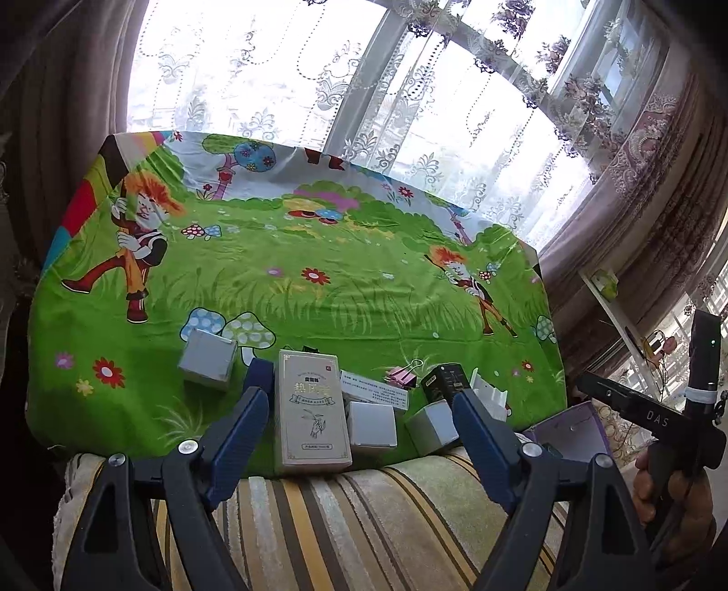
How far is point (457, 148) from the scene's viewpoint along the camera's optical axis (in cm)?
66.7

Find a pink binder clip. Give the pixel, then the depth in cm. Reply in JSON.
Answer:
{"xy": [402, 377], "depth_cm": 29.2}

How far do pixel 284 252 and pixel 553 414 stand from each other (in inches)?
20.46

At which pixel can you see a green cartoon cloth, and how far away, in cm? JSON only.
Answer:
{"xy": [318, 291], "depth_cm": 36.3}

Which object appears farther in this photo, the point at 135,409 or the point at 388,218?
the point at 388,218

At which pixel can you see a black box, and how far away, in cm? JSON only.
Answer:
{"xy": [444, 381], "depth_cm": 28.9}

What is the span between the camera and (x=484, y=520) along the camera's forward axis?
0.15 m

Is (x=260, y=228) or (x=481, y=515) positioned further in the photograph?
(x=260, y=228)

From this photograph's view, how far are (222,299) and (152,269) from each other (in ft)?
0.36

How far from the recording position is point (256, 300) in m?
0.31

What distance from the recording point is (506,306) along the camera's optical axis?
54.3 cm

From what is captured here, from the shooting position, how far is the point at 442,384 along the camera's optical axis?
29.1cm

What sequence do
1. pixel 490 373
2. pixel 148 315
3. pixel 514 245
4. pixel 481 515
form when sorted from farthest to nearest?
pixel 514 245 > pixel 490 373 > pixel 148 315 > pixel 481 515

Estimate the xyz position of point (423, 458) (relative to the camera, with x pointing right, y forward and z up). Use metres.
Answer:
(0.061, 0.237, -0.136)

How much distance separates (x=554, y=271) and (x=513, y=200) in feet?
1.12

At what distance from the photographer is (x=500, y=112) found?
571 mm

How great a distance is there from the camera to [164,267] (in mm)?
286

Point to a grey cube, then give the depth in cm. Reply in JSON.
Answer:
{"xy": [206, 358], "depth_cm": 20.5}

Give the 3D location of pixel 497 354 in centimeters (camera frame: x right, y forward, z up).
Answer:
(23.0, 42.5, -6.6)

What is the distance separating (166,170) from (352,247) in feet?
1.22

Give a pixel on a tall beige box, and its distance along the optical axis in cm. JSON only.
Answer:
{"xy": [312, 408], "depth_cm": 20.0}

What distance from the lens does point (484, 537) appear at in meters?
0.13

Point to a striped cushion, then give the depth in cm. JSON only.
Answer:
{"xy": [355, 518], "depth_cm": 14.3}
